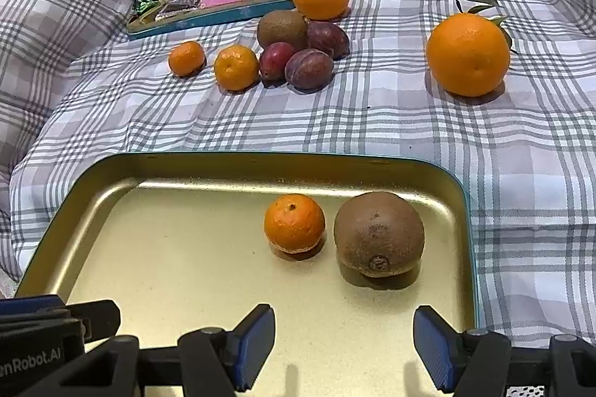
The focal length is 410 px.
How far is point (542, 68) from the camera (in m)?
0.34
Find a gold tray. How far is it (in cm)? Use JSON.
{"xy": [162, 235], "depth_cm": 28.8}
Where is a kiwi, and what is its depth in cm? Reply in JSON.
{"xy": [378, 230], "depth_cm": 22.6}
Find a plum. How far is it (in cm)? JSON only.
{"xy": [309, 68], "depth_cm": 33.9}
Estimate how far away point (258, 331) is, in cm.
11.6
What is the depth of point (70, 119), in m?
0.40
